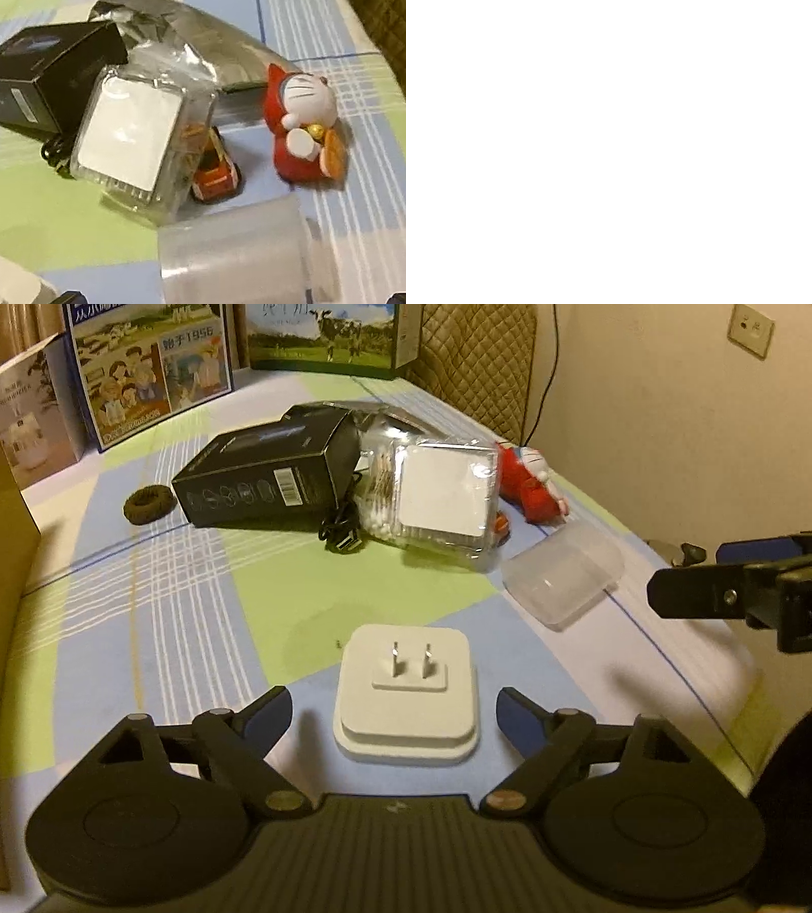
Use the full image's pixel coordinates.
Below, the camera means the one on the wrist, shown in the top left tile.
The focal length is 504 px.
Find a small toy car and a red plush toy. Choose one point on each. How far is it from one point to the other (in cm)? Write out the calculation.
Small toy car: pixel (216, 176), depth ~ 29.0 cm
Red plush toy: pixel (304, 127), depth ~ 28.7 cm
Offset in the image plane ~ 5.8 cm
Depth offset = 29.0 - 28.7 = 0.3 cm
Total distance = sqrt(offset in the image plane**2 + depth offset**2) = sqrt(5.8**2 + 0.3**2) = 5.8 cm
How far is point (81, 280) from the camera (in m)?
0.27
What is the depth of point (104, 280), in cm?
26.8
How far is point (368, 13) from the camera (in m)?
0.76
